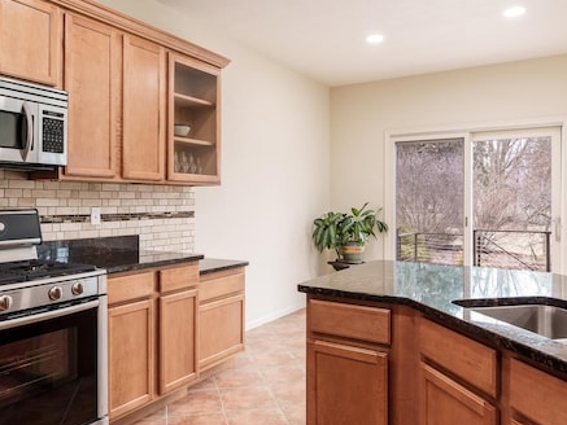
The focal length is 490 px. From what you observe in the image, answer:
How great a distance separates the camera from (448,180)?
5.67m

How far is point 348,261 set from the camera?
579 centimetres

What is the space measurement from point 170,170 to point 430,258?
3662 millimetres

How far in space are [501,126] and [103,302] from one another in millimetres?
4523

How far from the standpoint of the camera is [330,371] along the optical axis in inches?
80.4

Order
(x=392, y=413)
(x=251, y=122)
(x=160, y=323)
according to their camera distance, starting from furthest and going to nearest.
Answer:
(x=251, y=122) > (x=160, y=323) > (x=392, y=413)

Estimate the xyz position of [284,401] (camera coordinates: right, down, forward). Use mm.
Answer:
(5, 1220, 3153)

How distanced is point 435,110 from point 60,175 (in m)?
4.35

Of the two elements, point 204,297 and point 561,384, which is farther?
point 204,297

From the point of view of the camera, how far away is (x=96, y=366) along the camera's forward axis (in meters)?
2.37

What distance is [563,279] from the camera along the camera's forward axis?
2277mm

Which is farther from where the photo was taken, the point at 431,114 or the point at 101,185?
the point at 431,114

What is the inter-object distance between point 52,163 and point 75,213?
1.76ft

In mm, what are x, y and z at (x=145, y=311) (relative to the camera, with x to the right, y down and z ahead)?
(-784, 564, 2747)

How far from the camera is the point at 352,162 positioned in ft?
20.4

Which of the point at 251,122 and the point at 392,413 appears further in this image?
the point at 251,122

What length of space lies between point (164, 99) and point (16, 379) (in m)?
1.92

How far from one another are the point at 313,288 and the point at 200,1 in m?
2.57

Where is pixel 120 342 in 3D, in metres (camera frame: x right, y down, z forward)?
(-0.88, 0.70, 2.59)

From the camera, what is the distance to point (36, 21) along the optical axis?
2.44 meters

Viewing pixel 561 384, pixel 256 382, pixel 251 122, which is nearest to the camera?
pixel 561 384

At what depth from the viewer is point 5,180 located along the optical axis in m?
2.60

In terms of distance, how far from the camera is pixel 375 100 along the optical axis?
19.7ft
